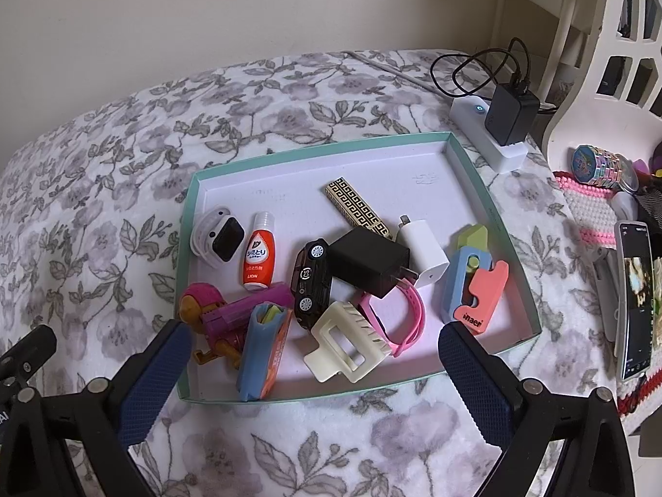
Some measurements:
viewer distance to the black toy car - 8.8 inches.
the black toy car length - 2.7 inches.
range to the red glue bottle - 10.0 inches.
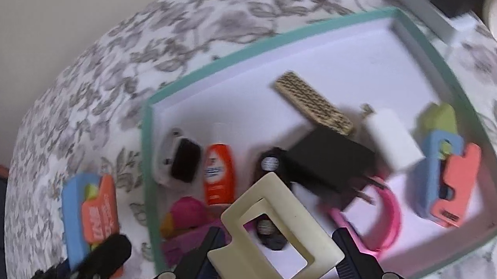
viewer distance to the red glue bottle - 7.4 inches.
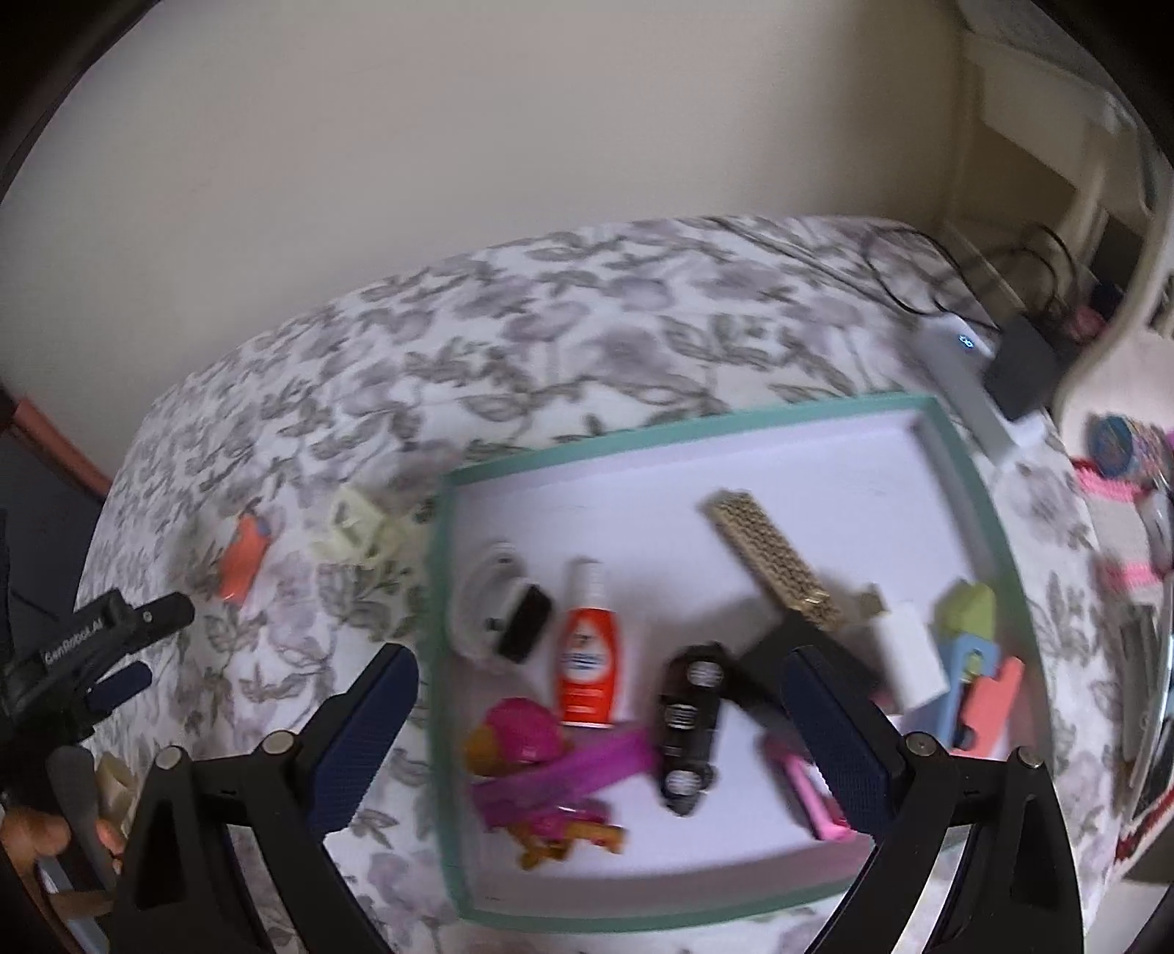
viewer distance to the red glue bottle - 7.5 inches.
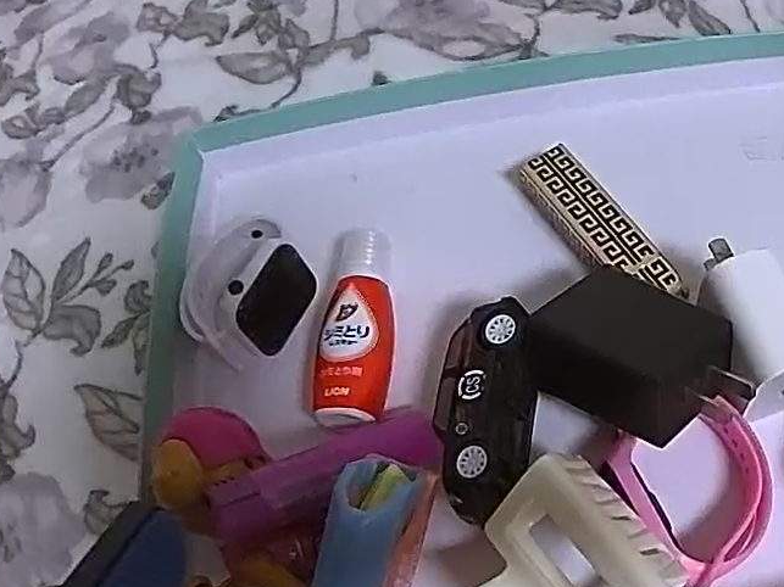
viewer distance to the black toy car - 8.8 inches.
